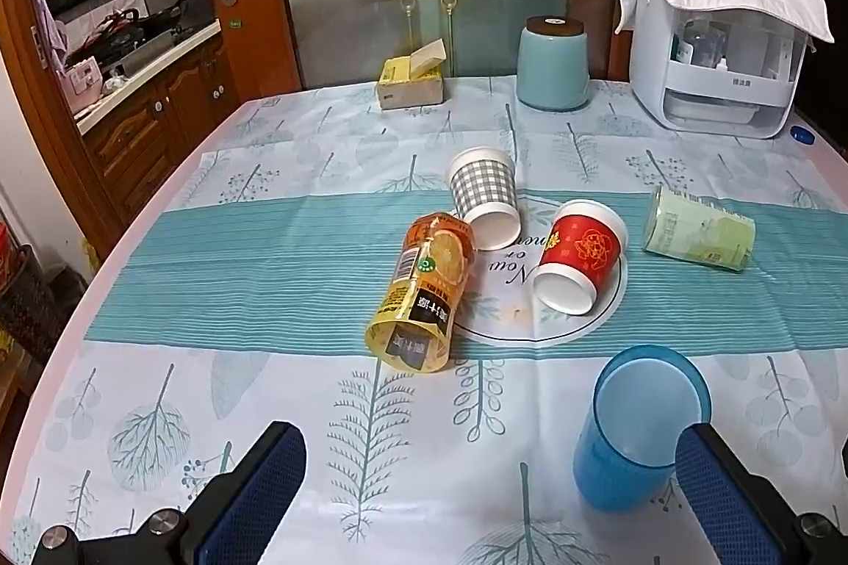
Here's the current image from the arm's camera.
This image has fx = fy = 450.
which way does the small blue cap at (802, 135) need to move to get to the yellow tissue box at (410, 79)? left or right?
left
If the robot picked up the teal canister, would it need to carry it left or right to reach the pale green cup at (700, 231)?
right
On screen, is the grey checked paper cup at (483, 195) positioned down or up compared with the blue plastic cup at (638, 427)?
up
